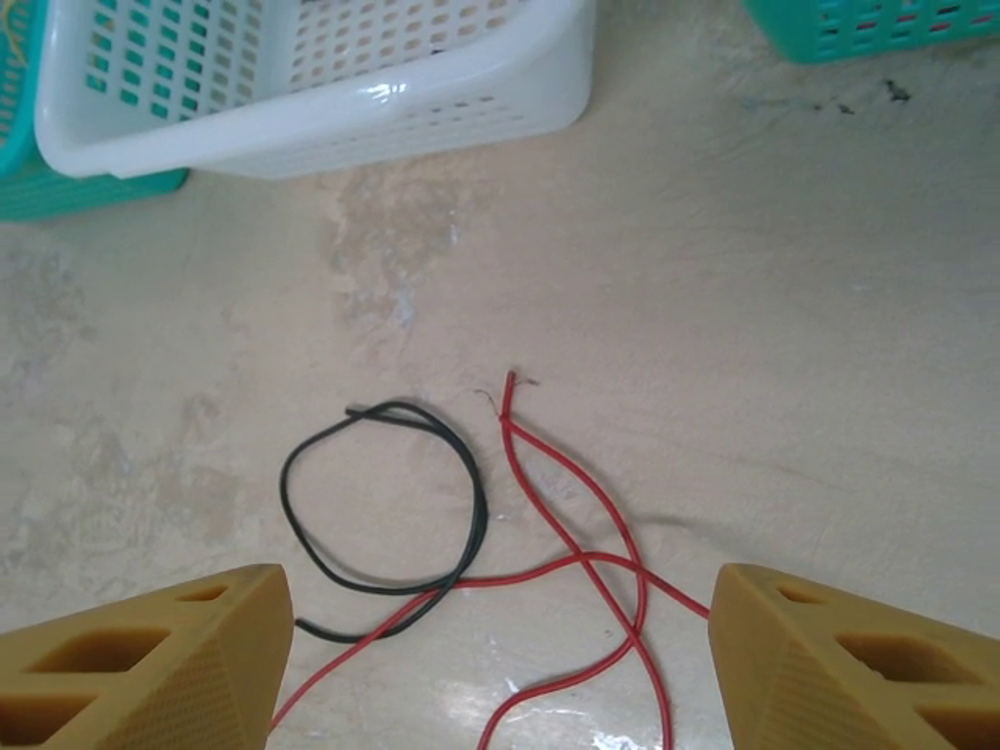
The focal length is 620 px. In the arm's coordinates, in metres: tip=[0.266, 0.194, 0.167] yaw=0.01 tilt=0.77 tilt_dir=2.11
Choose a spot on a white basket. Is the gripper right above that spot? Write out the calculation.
White basket: at (238, 86)
Where the gripper would land: (685, 529)
Offset right in the picture ≈ -0.223 m
Offset up in the picture ≈ 0.232 m
Picture right, in the arm's axes = (cos(yaw), sin(yaw)) = (cos(0.01), sin(0.01)) = (1.000, 0.010)
Picture up, in the arm's axes = (-sin(yaw), cos(yaw)) = (-0.010, 1.000)
Move = offset right * picture right + offset up * picture up = -0.223 * (1.000, 0.010) + 0.232 * (-0.010, 1.000) = (-0.225, 0.230) m
Target = tip + move = (0.266, 0.194) + (-0.225, 0.230) = (0.041, 0.424) m
Distance to move = sqrt((-0.225)^2 + 0.230^2) = 0.322 m
Lined up (within 0.02 m)? 0.322 >= 0.02, so no
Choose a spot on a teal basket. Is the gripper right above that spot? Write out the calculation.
Teal basket: at (36, 194)
Where the gripper would land: (685, 529)
Offset right in the picture ≈ -0.368 m
Offset up in the picture ≈ 0.191 m
Picture right, in the arm's axes = (cos(yaw), sin(yaw)) = (cos(0.01), sin(0.01)) = (1.000, 0.010)
Picture up, in the arm's axes = (-sin(yaw), cos(yaw)) = (-0.010, 1.000)
Move = offset right * picture right + offset up * picture up = -0.368 * (1.000, 0.010) + 0.191 * (-0.010, 1.000) = (-0.370, 0.187) m
Target = tip + move = (0.266, 0.194) + (-0.370, 0.187) = (-0.104, 0.381) m
Distance to move = sqrt((-0.370)^2 + 0.187^2) = 0.415 m
Lined up (within 0.02 m)? 0.415 >= 0.02, so no
